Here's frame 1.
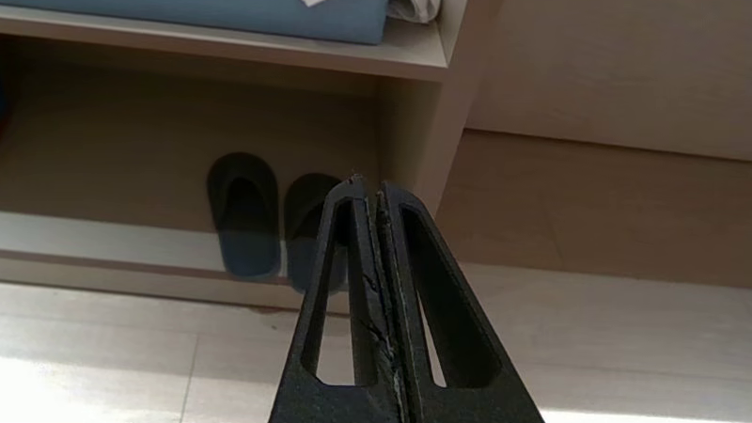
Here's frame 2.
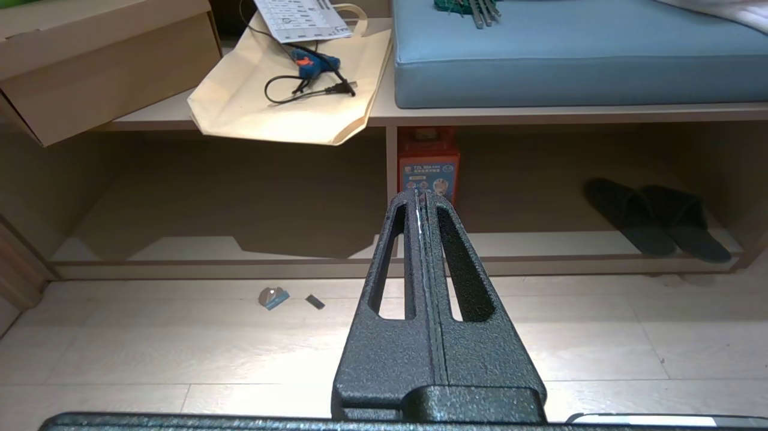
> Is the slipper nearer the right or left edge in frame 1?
left
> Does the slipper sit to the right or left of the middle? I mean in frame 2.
right
